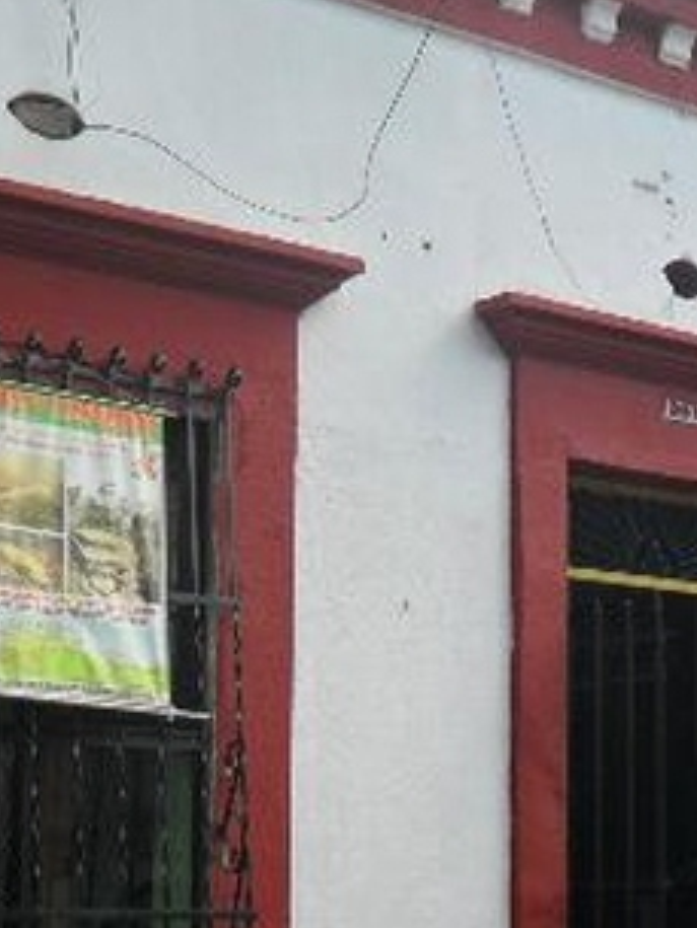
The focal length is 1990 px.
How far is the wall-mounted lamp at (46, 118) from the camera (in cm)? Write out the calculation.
Edges: (10, 98), (83, 132)
Actual span ≈ 23.6 cm
Apparent span = √((83 - 10)² + (132 - 98)²) = 81 px
Distance = focal length × actual span / apparent span = 1990 × 23.6 / 81 = 579.8 cm
